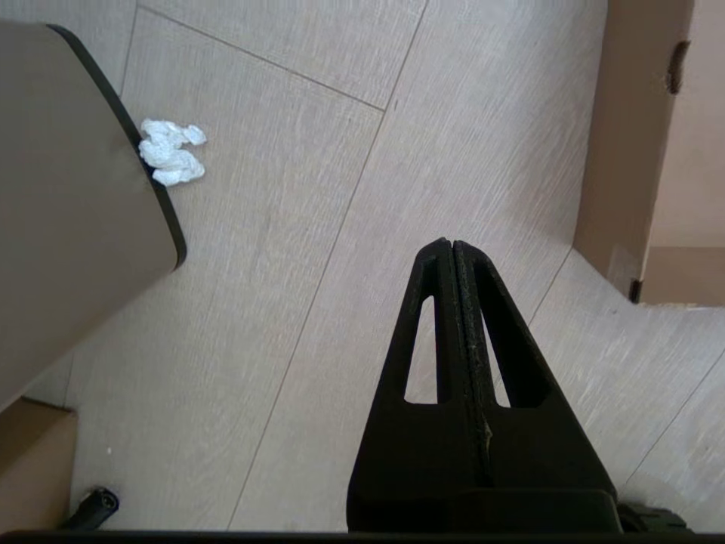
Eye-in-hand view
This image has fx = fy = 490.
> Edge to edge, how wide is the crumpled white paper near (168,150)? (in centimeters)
around 4 cm
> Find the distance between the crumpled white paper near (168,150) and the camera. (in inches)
around 16 in
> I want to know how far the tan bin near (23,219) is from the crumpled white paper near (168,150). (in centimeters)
around 14 cm
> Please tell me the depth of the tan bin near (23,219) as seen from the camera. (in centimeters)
around 28 cm
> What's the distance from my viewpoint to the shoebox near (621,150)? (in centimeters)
around 35 cm
